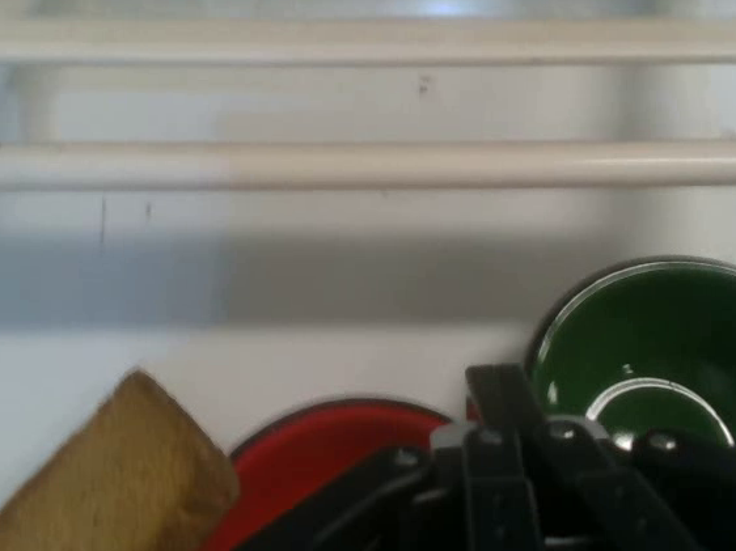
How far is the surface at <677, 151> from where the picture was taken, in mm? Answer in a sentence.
In camera coordinates, the surface at <677, 151> has a depth of 308 mm.
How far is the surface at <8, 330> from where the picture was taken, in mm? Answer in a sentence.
In camera coordinates, the surface at <8, 330> has a depth of 397 mm.
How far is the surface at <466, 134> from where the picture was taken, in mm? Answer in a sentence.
In camera coordinates, the surface at <466, 134> has a depth of 453 mm.
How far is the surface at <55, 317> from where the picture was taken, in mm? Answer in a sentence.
In camera coordinates, the surface at <55, 317> has a depth of 401 mm.
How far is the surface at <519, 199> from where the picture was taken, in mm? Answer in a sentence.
In camera coordinates, the surface at <519, 199> has a depth of 439 mm.
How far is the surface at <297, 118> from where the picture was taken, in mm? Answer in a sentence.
In camera coordinates, the surface at <297, 118> has a depth of 452 mm.
